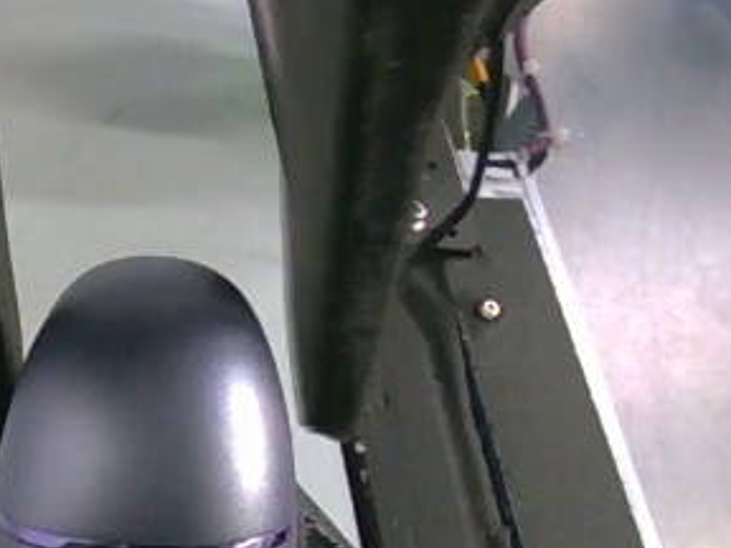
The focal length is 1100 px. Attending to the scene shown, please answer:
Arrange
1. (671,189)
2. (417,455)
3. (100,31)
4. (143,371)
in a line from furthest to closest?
(671,189) > (100,31) > (417,455) > (143,371)

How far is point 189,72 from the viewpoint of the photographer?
52.9 centimetres

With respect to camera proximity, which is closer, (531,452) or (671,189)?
(531,452)

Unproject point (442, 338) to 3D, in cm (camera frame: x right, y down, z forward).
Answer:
(3.1, 2.9, 48.8)

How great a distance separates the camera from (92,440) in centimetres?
8.9

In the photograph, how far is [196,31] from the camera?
21.60 inches

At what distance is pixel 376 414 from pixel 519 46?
267 mm

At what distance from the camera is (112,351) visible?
9.5 cm

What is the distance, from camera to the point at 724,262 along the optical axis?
0.598 meters

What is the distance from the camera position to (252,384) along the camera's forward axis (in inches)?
3.89

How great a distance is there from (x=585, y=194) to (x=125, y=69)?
0.240 meters

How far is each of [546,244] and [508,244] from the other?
0.023 meters

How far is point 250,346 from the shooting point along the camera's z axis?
0.102 metres

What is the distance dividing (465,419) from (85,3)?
0.885 feet

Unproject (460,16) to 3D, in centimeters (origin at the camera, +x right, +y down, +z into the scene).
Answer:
(0.8, -2.2, 9.9)

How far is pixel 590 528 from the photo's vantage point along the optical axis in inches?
17.97

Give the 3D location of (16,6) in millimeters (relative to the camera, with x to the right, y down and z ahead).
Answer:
(-166, -128, 509)

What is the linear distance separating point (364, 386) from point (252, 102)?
0.428 metres

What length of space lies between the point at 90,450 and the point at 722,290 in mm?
531

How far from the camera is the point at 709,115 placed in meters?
0.673

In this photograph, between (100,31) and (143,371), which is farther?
(100,31)

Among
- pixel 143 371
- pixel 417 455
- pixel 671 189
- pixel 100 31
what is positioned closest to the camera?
pixel 143 371

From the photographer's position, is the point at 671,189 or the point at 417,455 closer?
the point at 417,455
